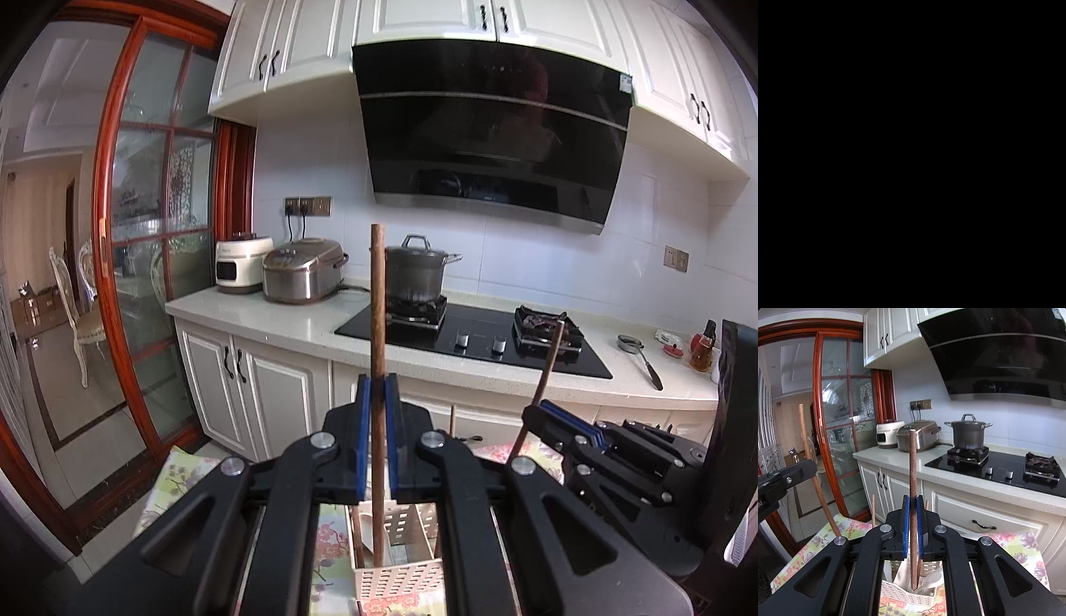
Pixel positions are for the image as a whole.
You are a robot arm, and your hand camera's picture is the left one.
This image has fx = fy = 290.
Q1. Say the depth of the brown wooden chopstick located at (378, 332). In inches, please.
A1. about 5.0 in

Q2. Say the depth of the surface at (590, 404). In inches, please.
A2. about 22.4 in

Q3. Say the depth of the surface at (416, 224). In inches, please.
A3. about 45.8 in

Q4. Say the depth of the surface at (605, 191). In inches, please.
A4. about 28.3 in

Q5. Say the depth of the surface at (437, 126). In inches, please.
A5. about 31.5 in

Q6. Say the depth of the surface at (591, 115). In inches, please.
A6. about 22.1 in

